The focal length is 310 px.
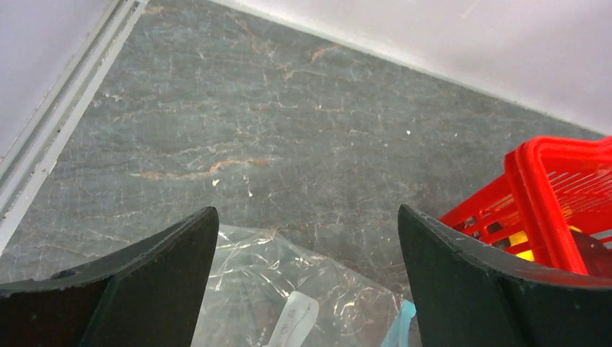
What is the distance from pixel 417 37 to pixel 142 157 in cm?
50.1

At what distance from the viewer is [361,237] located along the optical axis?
0.430 metres

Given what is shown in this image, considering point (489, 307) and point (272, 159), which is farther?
point (272, 159)

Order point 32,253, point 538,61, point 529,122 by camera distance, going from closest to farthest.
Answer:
point 32,253 < point 538,61 < point 529,122

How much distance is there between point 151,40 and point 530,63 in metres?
0.665

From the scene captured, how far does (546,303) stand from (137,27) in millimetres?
572

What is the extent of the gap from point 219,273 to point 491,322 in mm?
335

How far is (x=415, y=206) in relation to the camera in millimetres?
473

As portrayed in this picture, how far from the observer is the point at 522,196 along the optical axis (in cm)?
23.5

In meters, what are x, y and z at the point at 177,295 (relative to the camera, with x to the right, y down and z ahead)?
(-0.045, 0.040, 0.104)

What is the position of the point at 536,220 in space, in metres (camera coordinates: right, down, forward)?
(0.163, 0.033, 0.224)

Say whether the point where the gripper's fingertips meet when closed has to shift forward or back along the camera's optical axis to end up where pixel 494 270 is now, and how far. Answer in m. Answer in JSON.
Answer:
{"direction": "back", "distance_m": 0.074}

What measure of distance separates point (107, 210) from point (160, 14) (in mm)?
322

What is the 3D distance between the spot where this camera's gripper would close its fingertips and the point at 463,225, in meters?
0.236

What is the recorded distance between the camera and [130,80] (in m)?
0.432

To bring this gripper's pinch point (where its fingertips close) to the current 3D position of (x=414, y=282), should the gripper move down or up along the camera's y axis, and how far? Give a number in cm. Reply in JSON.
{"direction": "down", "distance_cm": 2.5}

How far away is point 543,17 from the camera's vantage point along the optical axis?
19.81 inches

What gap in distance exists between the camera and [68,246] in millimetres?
336

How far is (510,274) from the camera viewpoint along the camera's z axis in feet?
0.231

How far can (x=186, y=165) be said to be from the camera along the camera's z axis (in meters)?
0.405

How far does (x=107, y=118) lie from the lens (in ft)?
1.321

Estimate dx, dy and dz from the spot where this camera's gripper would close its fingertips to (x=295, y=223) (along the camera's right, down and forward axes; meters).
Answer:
(-0.018, 0.045, 0.264)

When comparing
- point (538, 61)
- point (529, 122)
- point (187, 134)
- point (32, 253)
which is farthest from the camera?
point (529, 122)

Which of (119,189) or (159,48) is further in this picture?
(159,48)

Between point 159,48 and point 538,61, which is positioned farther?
point 538,61

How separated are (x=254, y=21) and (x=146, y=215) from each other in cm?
36.8

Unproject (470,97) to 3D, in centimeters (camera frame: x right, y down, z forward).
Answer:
(31.2, -15.0, 60.8)
